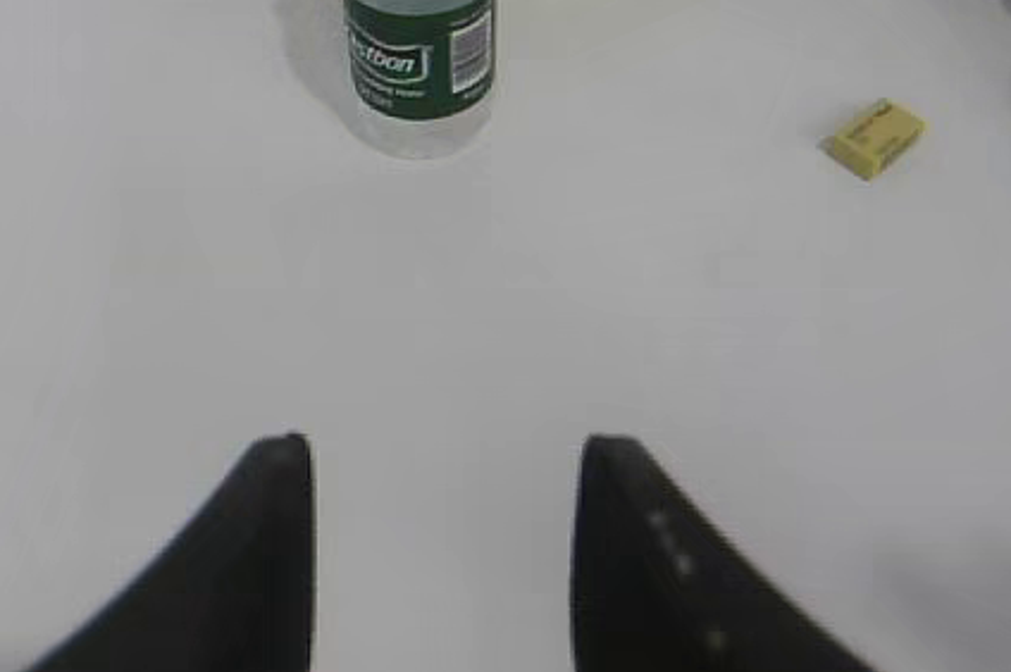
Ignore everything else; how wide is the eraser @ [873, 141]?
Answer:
Approximately 2 centimetres.
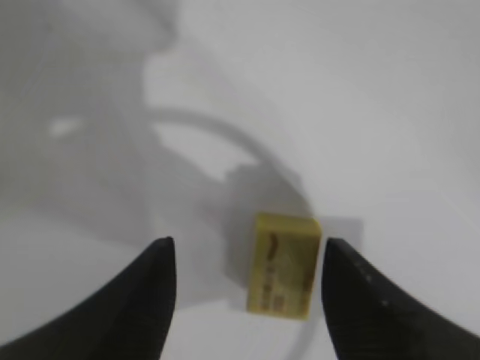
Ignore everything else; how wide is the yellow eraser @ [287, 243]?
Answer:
Approximately 2 centimetres.
